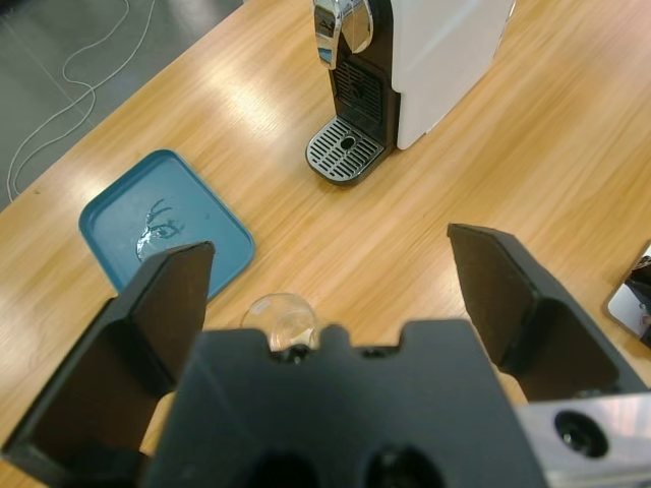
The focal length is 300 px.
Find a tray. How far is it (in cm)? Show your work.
Pixel: (159, 207)
Opposite edges: (113, 283), (213, 194)
Apparent size = sqrt((213 - 113)**2 + (283 - 194)**2) = 134 px
Real size ~ 17.0 cm
Distance from the camera = focal length * real size / apparent size = 300 * 17.0 / 134 = 38.1 cm
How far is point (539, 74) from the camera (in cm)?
39.5
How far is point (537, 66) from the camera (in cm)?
39.9
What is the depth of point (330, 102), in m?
0.430
